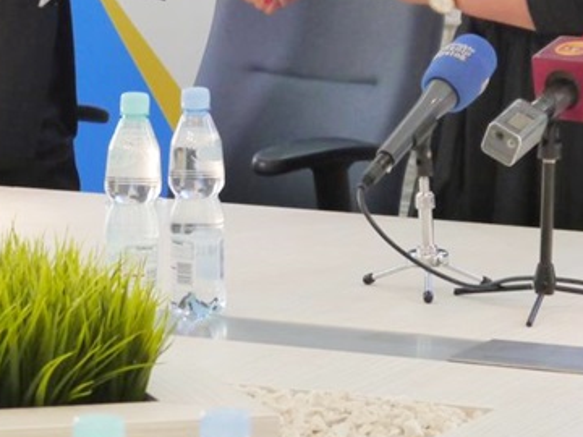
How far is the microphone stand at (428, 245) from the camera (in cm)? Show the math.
Edges: (419, 141), (473, 285)
Real size ≈ 17.0 cm
Size in pixels = √((473 − 419)² + (285 − 141)²) = 154 px
Focal length ≈ 4020 px
Distance from the camera = focal length × real size / size in pixels = 4020 × 17.0 / 154 = 443.8 cm
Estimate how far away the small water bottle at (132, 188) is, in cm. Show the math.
Edges: (134, 90), (131, 267)
Real size ≈ 18.6 cm
Size in pixels = √((134 − 131)² + (267 − 90)²) = 177 px
Distance from the camera = focal length × real size / size in pixels = 4020 × 18.6 / 177 = 422.4 cm
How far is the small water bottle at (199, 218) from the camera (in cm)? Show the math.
Edges: (196, 86), (196, 321)
Real size ≈ 25.1 cm
Size in pixels = 321 − 86 = 235 px
Distance from the camera = focal length × real size / size in pixels = 4020 × 25.1 / 235 = 429.4 cm
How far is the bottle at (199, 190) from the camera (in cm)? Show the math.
Edges: (196, 86), (196, 321)
Real size ≈ 25.1 cm
Size in pixels = 321 − 86 = 235 px
Distance from the camera = focal length × real size / size in pixels = 4020 × 25.1 / 235 = 429.4 cm
